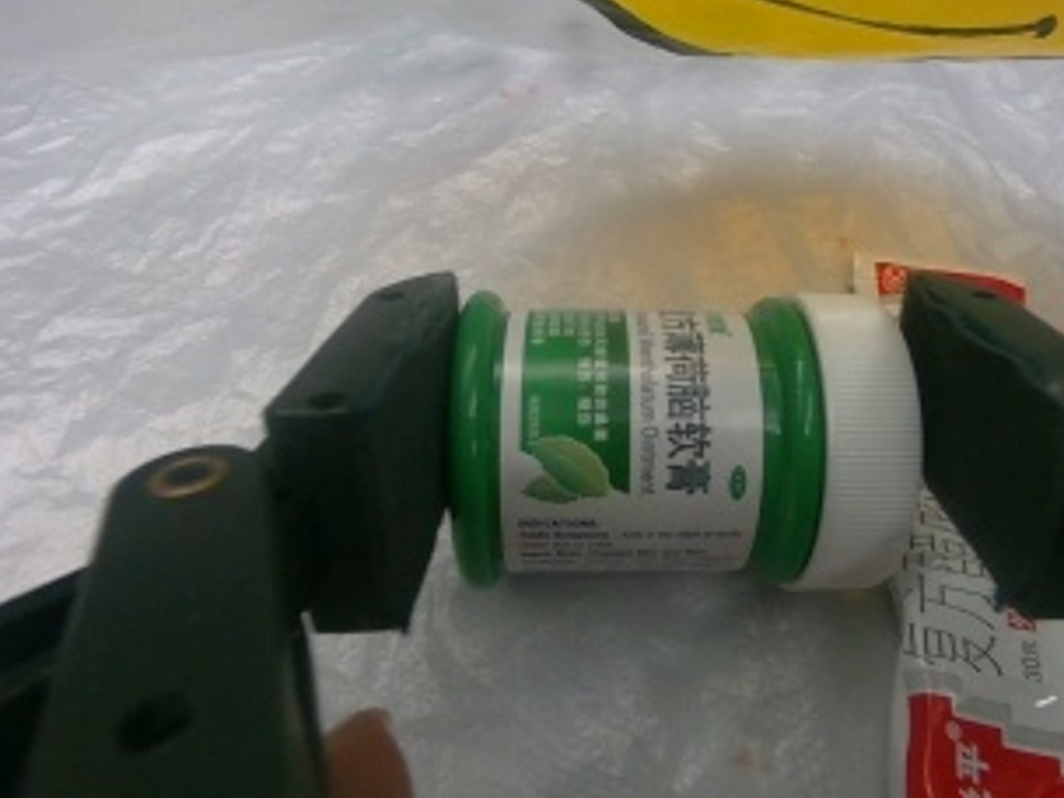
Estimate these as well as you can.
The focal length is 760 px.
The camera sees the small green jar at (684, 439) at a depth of 8.0 centimetres.
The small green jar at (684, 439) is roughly 2.9 centimetres across.
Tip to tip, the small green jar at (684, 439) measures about 5.0 centimetres.
